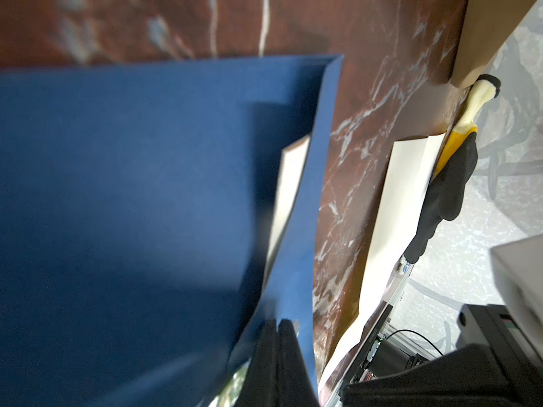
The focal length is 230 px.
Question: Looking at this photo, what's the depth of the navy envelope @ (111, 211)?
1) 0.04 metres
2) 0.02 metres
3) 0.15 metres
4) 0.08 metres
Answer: 1) 0.04 metres

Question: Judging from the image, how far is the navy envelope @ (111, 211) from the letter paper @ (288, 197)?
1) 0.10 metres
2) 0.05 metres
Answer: 2) 0.05 metres

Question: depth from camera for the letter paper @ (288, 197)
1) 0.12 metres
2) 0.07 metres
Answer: 2) 0.07 metres

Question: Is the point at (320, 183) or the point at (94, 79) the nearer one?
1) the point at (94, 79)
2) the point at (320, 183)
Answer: 1) the point at (94, 79)

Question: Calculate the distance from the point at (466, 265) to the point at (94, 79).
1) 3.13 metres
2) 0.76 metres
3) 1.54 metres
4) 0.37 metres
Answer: 2) 0.76 metres

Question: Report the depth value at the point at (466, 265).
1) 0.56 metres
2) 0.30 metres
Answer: 1) 0.56 metres

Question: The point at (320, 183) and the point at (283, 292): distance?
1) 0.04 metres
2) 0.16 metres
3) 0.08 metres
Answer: 1) 0.04 metres

